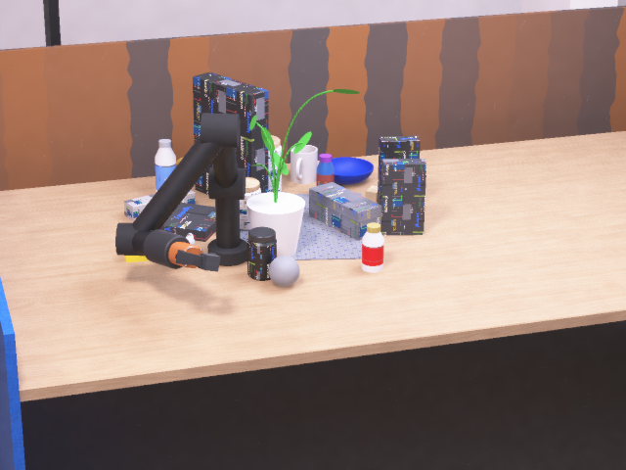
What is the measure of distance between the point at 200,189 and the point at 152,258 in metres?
0.650

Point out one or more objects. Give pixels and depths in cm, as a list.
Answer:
- mug [303,165]: 367.4 cm
- ball [284,270]: 309.7 cm

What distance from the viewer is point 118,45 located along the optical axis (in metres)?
3.712

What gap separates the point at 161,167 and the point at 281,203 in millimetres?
443

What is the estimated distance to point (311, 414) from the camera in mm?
3862

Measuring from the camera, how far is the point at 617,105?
13.808 ft

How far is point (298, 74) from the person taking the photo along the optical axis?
152.97 inches

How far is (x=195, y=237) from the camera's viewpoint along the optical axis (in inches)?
132.10

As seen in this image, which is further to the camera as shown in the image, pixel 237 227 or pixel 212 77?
pixel 212 77

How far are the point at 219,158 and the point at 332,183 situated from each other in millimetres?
493

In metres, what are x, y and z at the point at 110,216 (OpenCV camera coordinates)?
(-0.482, -0.043, 3.483)

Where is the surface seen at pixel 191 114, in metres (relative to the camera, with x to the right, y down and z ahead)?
(-0.318, -0.316, 3.839)

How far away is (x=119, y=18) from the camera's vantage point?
19.852 feet

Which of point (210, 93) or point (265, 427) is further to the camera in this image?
point (265, 427)

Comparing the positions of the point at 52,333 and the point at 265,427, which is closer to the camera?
the point at 52,333

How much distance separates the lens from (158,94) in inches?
149.32

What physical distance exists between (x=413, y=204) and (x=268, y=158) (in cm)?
40.0

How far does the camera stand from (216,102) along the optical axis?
348.7 cm
